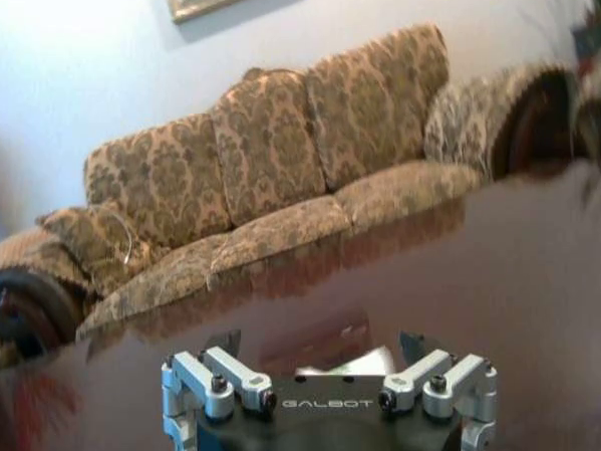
(1) Give me the range from the camera to point [0, 298]. A rough figure will do.
Solution: Point [0, 298] has a depth from the camera of 47 in.
(2) Give me the range from the camera to point [17, 180]. A rough figure will do.
Solution: Point [17, 180] has a depth from the camera of 78 in.
(3) Give me the range from the camera to point [93, 138]. A rough figure will do.
Solution: Point [93, 138] has a depth from the camera of 77 in.
(4) Give me the range from the camera to point [162, 147]. A rough figure will do.
Solution: Point [162, 147] has a depth from the camera of 68 in.
